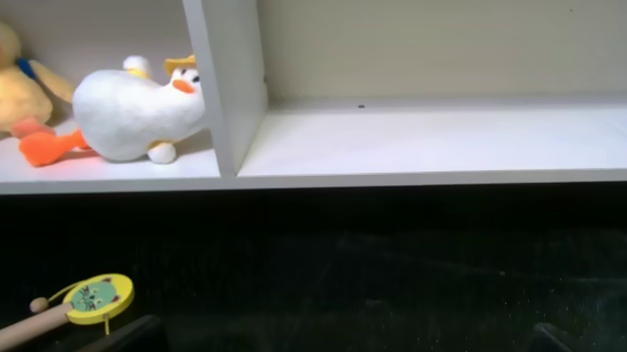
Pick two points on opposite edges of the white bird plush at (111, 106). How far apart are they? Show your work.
True size ≈ 7.5 cm
Endpoints: (111, 71), (112, 160)
Size in pixels = sqrt((112 - 111)^2 + (160 - 71)^2) = 89 px
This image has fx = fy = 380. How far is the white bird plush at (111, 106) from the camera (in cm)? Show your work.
Depth = focal length * true size / size in pixels = 380 * 7.5 / 89 = 32.0 cm
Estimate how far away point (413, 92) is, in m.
0.457
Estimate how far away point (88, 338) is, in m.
0.280
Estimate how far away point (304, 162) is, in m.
0.327
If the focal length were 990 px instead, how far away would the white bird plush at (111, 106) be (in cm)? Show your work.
Depth = focal length * true size / size in pixels = 990 * 7.5 / 89 = 83.4 cm
